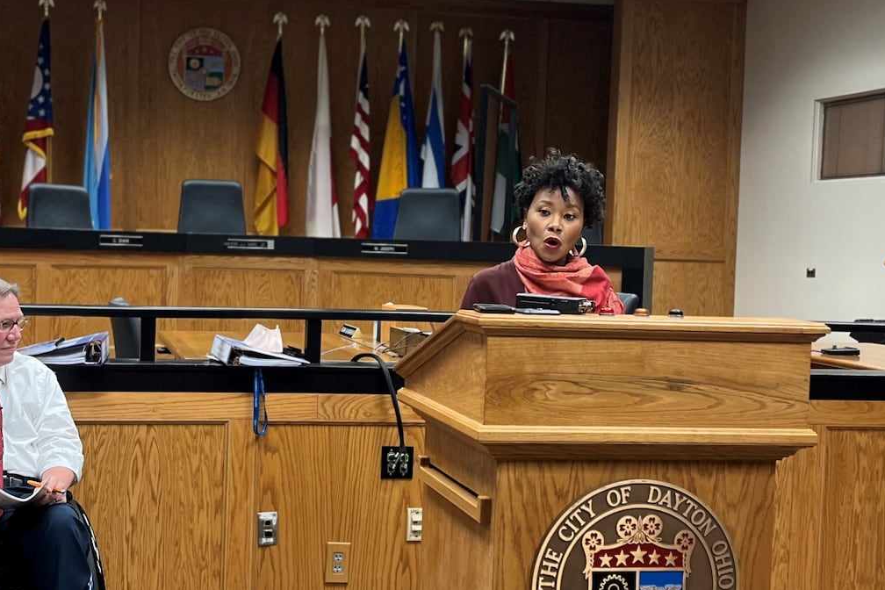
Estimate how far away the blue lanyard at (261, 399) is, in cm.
373.0
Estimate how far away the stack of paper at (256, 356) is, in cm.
375.6
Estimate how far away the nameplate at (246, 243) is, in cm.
767.2
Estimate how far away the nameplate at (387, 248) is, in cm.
790.6
